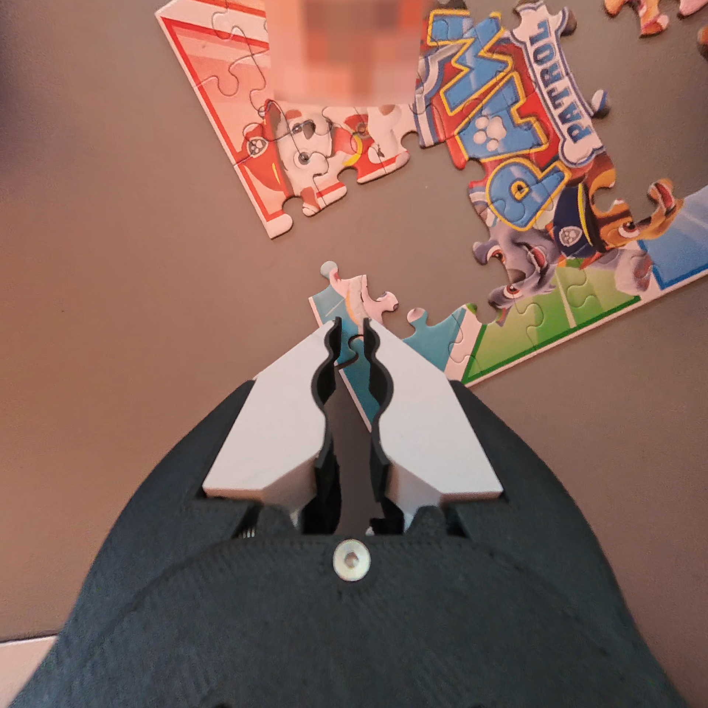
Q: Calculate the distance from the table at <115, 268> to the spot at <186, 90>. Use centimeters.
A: 9.5 centimeters
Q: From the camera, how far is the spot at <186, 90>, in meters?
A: 0.146 meters
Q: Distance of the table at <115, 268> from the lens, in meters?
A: 0.156 meters
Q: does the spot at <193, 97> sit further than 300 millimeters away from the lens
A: No
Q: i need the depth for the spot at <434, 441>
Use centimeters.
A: 7.4 centimeters
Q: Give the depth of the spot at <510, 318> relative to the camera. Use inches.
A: 6.0 inches
